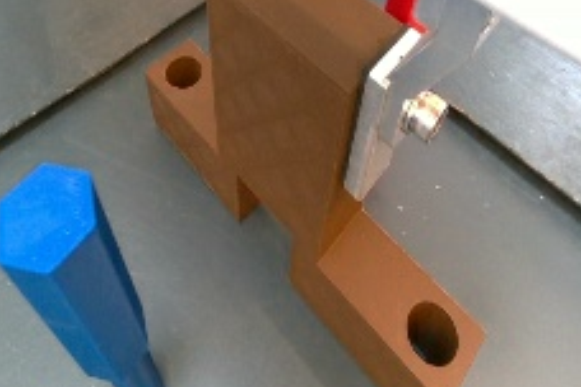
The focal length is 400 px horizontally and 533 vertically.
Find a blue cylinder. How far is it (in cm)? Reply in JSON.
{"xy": [57, 243], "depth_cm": 8.3}
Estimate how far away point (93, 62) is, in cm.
24.4
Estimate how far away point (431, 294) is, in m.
0.168
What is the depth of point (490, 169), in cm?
22.9
